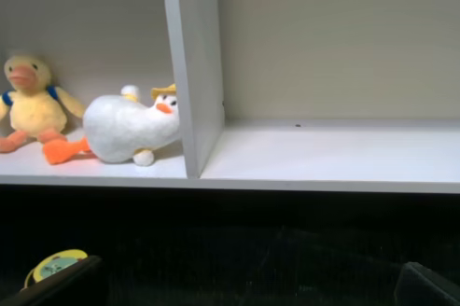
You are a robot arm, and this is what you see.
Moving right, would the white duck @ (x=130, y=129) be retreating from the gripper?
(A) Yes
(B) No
(B)
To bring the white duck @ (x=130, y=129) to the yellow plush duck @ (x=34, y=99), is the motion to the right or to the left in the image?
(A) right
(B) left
(B)
